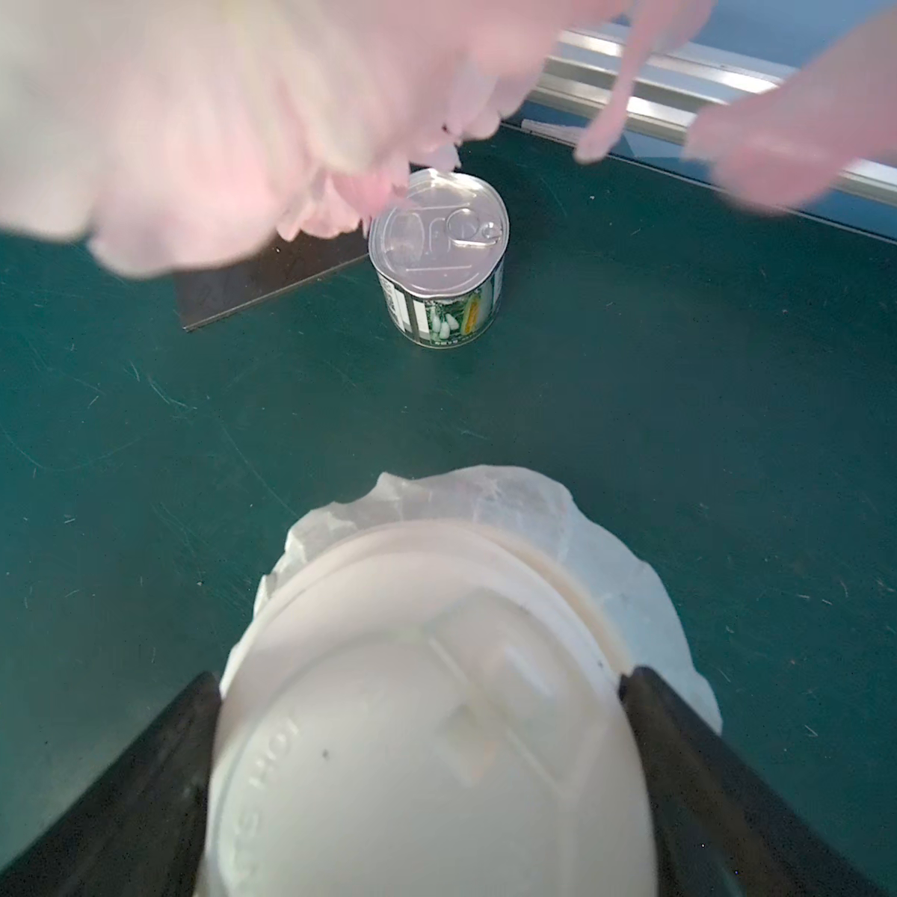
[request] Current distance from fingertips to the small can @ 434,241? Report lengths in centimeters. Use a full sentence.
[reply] The small can @ 434,241 is located 23.4 cm from the end effector's fingertips.
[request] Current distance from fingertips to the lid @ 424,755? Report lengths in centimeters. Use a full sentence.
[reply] The lid @ 424,755 is located 1.8 cm from the end effector's fingertips.
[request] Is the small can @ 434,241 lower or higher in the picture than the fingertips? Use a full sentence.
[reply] In the picture, the small can @ 434,241 appears higher than the fingertips.
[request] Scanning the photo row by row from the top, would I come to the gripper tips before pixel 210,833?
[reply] Yes.
